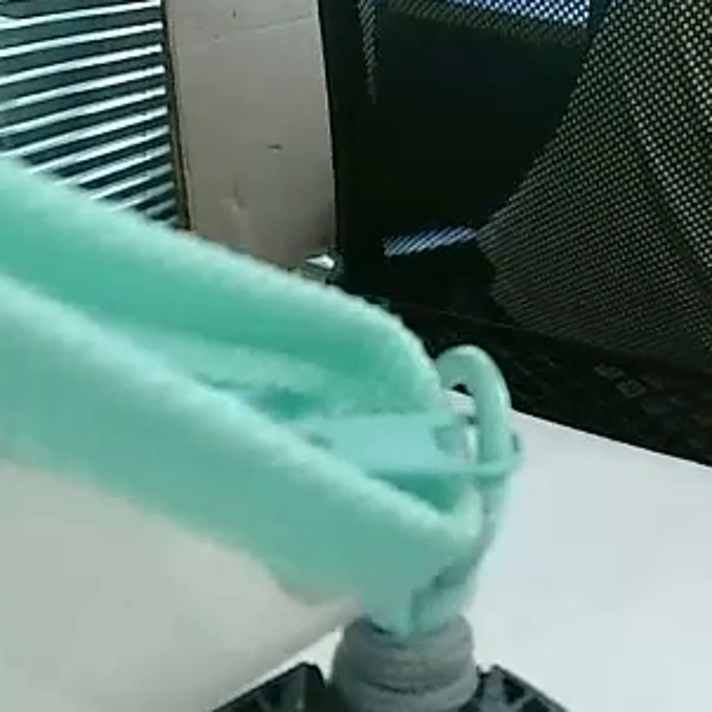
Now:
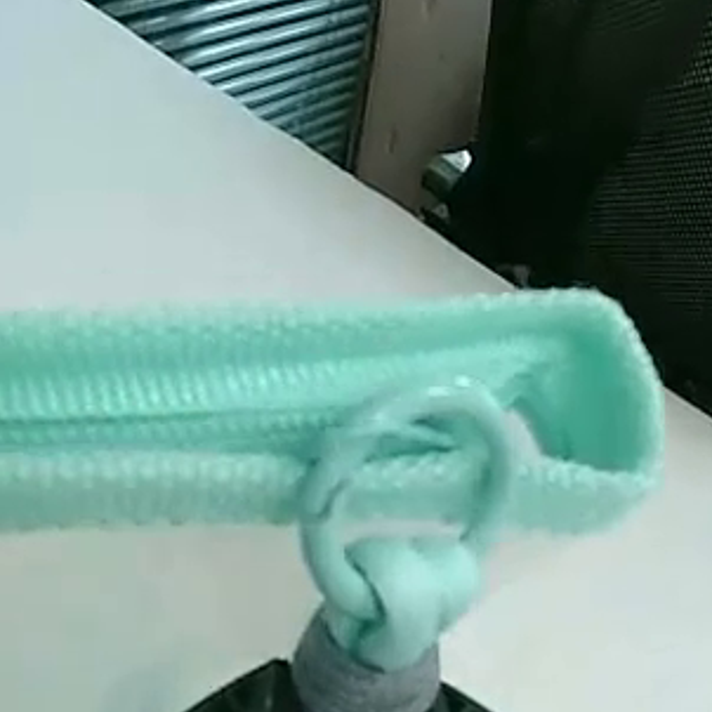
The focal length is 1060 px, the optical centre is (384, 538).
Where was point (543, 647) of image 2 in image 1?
out of view
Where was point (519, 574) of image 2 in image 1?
hidden
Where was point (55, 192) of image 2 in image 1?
out of view
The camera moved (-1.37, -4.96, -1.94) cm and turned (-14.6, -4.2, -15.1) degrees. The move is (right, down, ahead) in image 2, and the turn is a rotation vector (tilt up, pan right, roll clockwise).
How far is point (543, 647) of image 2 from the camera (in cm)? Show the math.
Same point in image 1: out of view, so can't triangulate
Estimated depth ≈ 33.6 cm
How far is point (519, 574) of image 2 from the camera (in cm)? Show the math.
Same point in image 1: hidden, so can't triangulate
Estimated depth ≈ 35.0 cm
